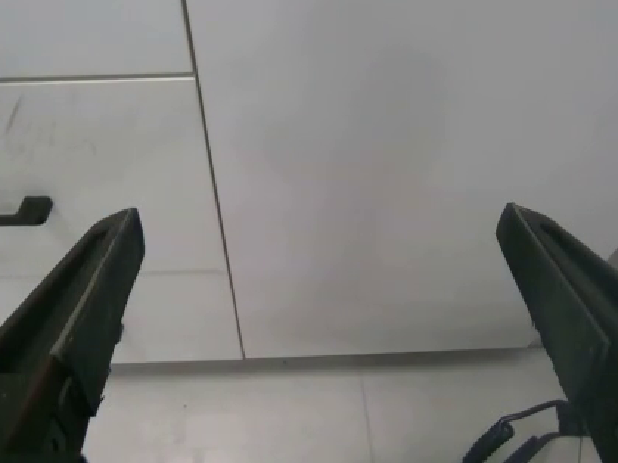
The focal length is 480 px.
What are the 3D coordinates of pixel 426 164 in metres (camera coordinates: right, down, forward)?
(0.092, -0.053, 0.387)

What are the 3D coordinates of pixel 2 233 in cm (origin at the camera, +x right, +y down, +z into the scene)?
(-27.0, 0.2, 40.4)

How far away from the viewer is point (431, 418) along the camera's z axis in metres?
0.719

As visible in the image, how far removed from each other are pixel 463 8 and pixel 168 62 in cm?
17.9

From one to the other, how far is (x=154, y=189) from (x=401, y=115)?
0.198m

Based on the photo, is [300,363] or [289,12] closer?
[289,12]

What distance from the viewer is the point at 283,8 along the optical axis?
0.900ft

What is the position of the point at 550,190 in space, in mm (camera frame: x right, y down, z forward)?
(212, -35, 431)

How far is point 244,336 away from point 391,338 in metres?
0.198

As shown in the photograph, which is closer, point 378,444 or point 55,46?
point 55,46

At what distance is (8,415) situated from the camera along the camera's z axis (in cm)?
6.6

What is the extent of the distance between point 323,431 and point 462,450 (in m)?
0.203

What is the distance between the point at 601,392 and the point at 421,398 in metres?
0.695

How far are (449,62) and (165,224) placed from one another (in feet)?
0.845

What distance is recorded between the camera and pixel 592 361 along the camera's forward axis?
9.0cm

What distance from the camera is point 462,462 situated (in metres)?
0.680

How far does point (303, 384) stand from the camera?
2.409ft

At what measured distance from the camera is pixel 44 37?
0.896 feet

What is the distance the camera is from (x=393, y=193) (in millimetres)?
410

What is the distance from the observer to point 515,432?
71.3 cm

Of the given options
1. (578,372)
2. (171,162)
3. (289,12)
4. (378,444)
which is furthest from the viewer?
(378,444)

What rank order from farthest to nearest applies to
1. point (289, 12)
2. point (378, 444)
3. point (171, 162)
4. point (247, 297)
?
point (378, 444)
point (247, 297)
point (171, 162)
point (289, 12)

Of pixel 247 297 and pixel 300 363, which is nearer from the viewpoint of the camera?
pixel 247 297
